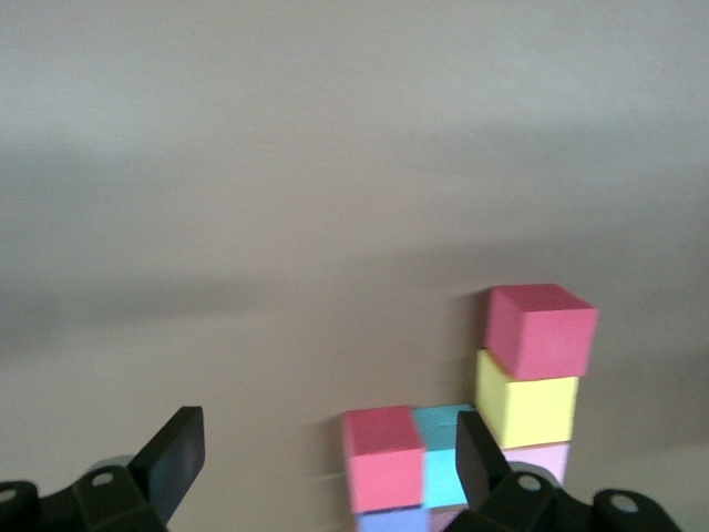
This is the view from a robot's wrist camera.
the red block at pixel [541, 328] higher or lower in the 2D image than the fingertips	higher
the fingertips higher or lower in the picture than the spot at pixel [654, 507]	higher
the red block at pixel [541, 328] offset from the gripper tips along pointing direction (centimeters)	16.1
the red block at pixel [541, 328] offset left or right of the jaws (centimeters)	right: 14.9
